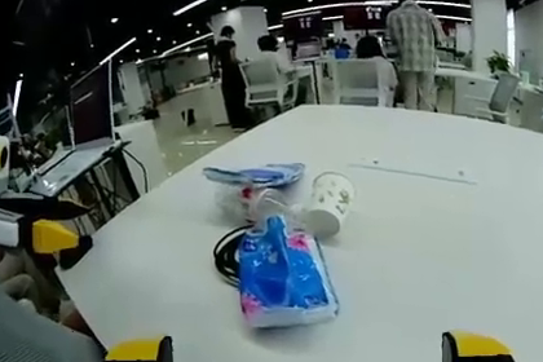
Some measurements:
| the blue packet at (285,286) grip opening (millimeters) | 99 |
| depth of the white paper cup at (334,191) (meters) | 0.391 |
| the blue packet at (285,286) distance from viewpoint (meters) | 0.281 |
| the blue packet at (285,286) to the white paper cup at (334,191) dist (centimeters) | 16.8 |
